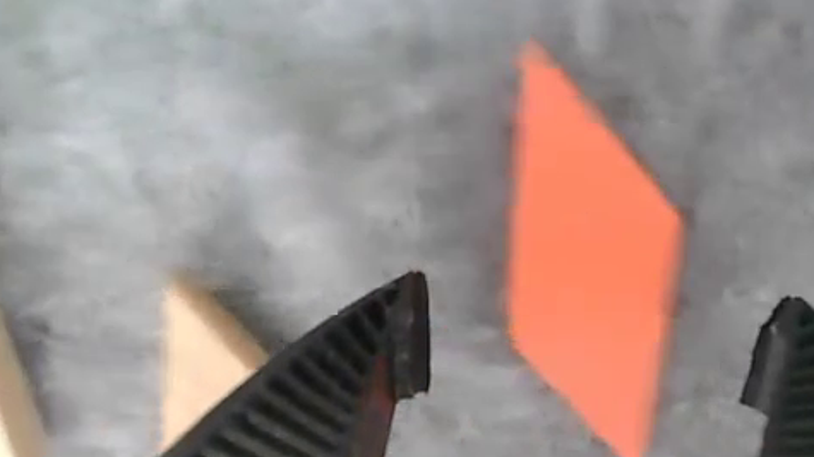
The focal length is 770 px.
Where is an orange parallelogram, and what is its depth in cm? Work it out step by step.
Position in the image: (592, 257)
Edge pixels: (505, 251), (682, 263)
Apparent span = √((682 − 505)² + (263 − 251)²) = 177 px
True span ≈ 3.1 cm
Distance from the camera = focal length × true span / apparent span = 770 × 3.1 / 177 = 13.5 cm
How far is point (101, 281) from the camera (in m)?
0.14
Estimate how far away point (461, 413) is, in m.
0.14
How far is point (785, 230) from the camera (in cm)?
13.6
